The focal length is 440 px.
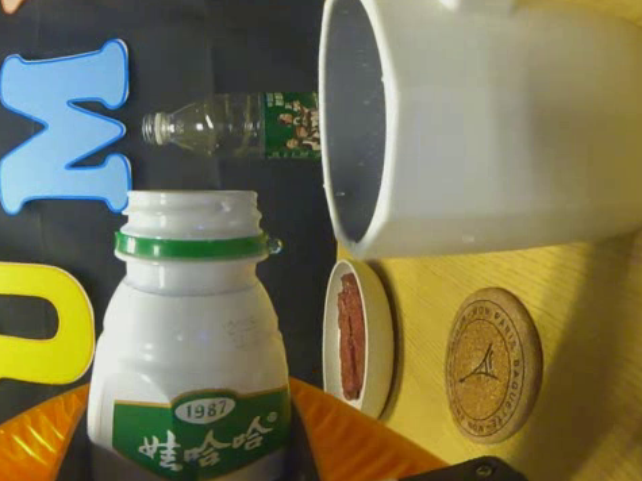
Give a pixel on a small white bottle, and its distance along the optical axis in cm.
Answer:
[189,338], 9.5 cm

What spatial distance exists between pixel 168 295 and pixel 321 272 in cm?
63.8

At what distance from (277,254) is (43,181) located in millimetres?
457

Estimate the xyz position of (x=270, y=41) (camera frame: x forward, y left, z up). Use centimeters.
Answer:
(70.9, 7.0, 40.1)

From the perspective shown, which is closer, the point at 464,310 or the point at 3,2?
the point at 464,310

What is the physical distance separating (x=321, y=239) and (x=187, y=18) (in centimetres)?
51.9

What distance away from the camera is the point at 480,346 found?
20.1cm

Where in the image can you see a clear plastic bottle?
[230, 124]

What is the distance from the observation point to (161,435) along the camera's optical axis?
89 millimetres

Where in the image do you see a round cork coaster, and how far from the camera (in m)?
[494,364], 0.185 m

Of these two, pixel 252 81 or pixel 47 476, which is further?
pixel 252 81

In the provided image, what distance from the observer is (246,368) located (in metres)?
0.101

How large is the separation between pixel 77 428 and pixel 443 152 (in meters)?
0.116

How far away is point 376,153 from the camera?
0.125 metres

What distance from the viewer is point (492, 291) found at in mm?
196

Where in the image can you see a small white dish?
(360,338)

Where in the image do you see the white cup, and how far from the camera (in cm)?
(507, 123), 7.9 cm

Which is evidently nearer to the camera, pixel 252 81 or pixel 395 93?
pixel 395 93

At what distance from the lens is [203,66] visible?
2.308ft

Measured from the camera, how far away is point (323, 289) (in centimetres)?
73.4

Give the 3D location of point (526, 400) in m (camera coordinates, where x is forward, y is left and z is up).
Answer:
(0.157, -0.089, -0.074)

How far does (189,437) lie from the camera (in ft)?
0.298
